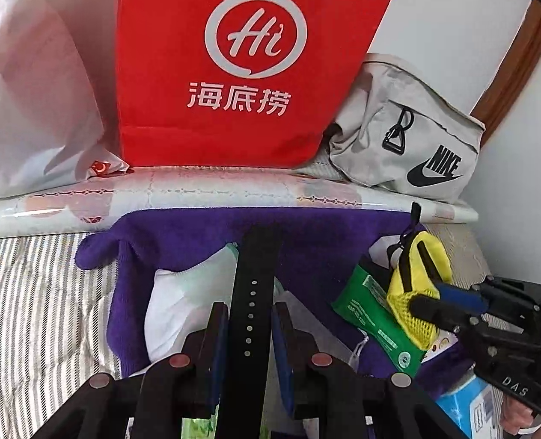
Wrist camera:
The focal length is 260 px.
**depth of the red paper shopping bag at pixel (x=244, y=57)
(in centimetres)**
Approximately 19.2 cm.

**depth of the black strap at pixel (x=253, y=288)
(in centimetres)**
Approximately 12.9 cm.

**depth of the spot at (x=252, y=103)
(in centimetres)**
Approximately 23.3 cm.

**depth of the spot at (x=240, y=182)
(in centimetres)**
Approximately 23.5 cm.

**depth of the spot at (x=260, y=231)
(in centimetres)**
Approximately 15.2 cm.

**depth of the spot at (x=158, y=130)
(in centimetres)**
Approximately 22.9 cm.

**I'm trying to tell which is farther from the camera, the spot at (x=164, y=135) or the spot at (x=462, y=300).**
The spot at (x=164, y=135) is further.

